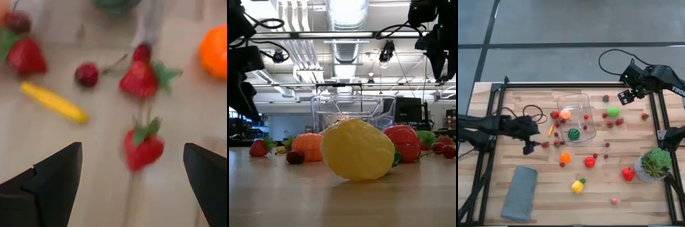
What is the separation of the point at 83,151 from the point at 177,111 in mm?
93

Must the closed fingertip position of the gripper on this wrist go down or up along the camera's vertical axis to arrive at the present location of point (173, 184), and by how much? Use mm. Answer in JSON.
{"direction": "down", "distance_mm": 39}

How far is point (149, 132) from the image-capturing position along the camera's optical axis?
0.165 m

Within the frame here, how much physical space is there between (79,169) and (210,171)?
5.8 centimetres

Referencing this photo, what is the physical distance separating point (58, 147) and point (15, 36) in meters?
0.107

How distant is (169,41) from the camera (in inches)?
8.38

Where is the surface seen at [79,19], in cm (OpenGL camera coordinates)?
(-3.5, 9.8, -21.4)

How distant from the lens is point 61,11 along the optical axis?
21.6cm

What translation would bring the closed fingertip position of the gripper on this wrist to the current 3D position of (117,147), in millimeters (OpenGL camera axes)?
(-8, -9, -66)

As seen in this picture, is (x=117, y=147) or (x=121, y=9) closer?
(x=117, y=147)

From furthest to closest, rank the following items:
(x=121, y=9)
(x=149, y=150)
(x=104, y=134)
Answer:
(x=121, y=9) → (x=104, y=134) → (x=149, y=150)

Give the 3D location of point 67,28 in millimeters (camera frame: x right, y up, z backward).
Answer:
(-47, 88, -210)

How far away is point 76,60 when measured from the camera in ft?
0.653

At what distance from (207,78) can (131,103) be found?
0.270 ft

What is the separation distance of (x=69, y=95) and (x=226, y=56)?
142 millimetres

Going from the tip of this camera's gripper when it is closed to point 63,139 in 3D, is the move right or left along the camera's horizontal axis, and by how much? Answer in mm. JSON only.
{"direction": "left", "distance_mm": 54}

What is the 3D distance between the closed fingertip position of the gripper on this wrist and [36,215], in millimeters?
62

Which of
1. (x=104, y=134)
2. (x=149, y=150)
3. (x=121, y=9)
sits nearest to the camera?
(x=149, y=150)

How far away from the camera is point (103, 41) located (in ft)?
0.681

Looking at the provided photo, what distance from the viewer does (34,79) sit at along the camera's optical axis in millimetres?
190

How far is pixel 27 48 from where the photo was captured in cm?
17.2

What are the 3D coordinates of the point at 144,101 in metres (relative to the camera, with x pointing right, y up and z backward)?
(0.028, 0.011, -0.190)

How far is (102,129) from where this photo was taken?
0.179 m

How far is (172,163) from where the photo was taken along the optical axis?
0.571 feet

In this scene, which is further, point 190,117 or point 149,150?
point 190,117

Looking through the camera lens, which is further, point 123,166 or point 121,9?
point 121,9

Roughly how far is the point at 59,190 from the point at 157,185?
11.4 centimetres
